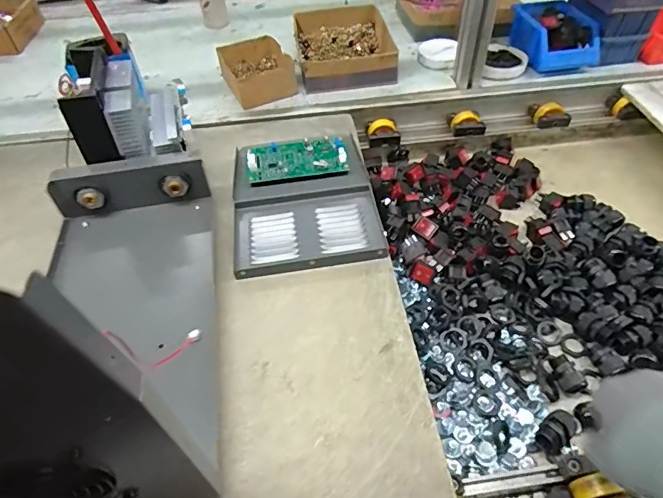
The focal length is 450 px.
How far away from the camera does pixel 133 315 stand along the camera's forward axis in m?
0.460

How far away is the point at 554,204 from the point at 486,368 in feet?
0.982

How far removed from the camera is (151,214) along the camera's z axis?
56.5cm

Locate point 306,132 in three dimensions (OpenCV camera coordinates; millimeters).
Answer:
(-39, -181, 696)

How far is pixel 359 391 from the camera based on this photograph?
425 millimetres

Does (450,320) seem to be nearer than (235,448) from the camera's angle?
No

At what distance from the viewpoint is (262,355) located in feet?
1.491

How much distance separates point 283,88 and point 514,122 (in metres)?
0.401

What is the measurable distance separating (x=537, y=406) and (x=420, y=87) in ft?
1.776

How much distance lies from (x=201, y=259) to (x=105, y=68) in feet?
0.896

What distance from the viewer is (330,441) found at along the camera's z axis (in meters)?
0.394

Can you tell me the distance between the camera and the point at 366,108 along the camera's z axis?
75.0cm

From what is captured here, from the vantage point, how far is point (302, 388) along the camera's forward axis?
16.89 inches

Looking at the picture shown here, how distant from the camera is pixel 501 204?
0.665 metres

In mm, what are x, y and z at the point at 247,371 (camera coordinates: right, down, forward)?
(-82, 119, 442)

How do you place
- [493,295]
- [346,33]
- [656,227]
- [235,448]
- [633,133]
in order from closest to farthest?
[235,448], [493,295], [656,227], [633,133], [346,33]

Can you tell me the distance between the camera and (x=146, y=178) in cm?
54.6

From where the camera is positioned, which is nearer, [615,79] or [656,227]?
[656,227]

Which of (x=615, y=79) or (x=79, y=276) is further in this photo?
(x=615, y=79)

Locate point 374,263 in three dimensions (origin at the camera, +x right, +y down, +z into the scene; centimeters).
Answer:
(5.0, 1.6, 52.5)

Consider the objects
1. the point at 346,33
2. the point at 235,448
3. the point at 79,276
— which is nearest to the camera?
the point at 235,448

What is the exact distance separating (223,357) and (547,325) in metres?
0.380

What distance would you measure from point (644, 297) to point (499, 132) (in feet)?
1.157
